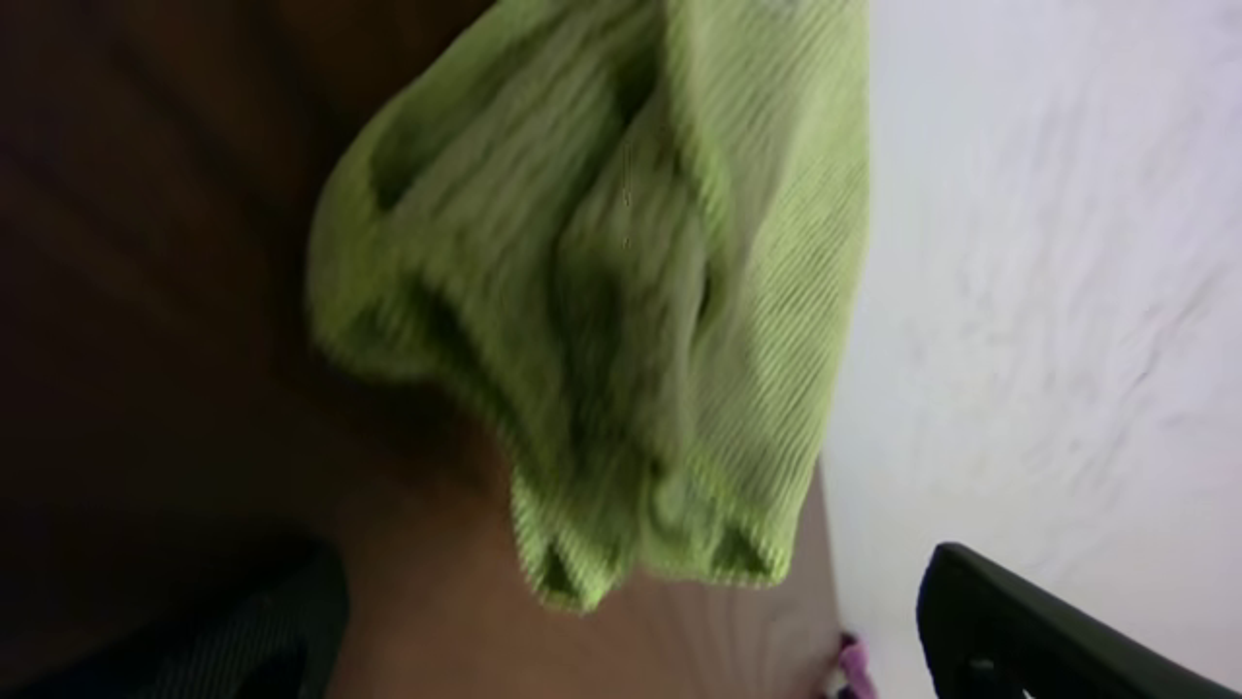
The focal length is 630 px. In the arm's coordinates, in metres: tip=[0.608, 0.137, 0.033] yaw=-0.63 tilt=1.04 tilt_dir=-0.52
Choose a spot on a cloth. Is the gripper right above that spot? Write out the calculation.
Cloth: pixel (588, 233)
Going straight down, the gripper lands at: (420, 489)
Error right in the image ≈ 0.006 m
Error up in the image ≈ 0.049 m
Image right, in the arm's axes = (cos(yaw), sin(yaw)) = (cos(-0.63), sin(-0.63)) = (0.808, -0.589)
Image up, in the arm's axes = (-sin(yaw), cos(yaw)) = (0.589, 0.808)
Move = error right × image right + error up × image up = 0.006 × (0.808, -0.589) + 0.049 × (0.589, 0.808) = (0.034, 0.036) m
Target = tip + move = (0.608, 0.137) + (0.034, 0.036) = (0.642, 0.173) m
Length of the move = √(0.034² + 0.036²) = 0.050 m
Lined up (within 0.02 m)? 0.050 ≥ 0.02, so no
